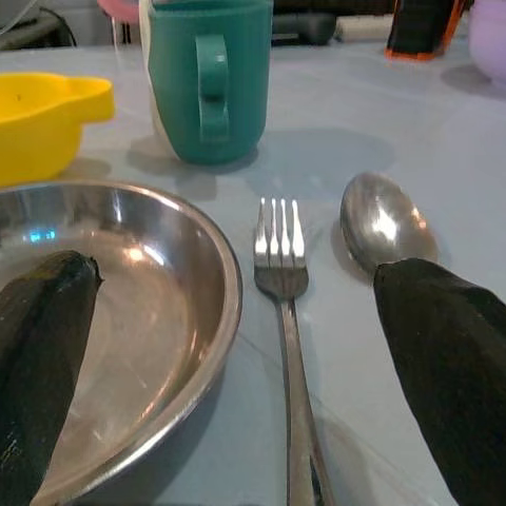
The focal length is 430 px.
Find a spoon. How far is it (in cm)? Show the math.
Pixel: (376, 225)
Opposite edges: (343, 232), (419, 211)
Size in pixels = √((419 − 343)² + (232 − 211)²) = 79 px
Actual size ≈ 3.4 cm
Distance from the camera = focal length × actual size / size in pixels = 430 × 3.4 / 79 = 18.5 cm
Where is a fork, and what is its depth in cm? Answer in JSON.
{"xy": [284, 276], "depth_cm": 18.0}
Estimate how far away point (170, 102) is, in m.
0.248
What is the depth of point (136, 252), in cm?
18.8
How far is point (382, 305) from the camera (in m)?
0.096
